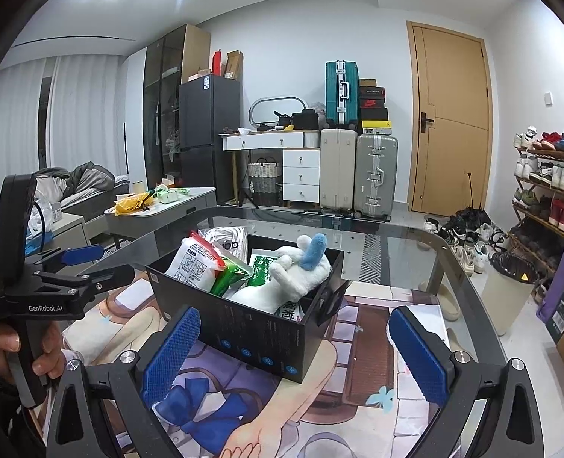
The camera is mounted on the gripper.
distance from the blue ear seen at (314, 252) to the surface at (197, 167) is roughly 2.5 meters
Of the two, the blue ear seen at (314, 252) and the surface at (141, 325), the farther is the surface at (141, 325).
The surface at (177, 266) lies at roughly 0.2 meters from the camera.
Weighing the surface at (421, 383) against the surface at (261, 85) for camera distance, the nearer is the surface at (421, 383).
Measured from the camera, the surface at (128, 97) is 2.4 meters away.
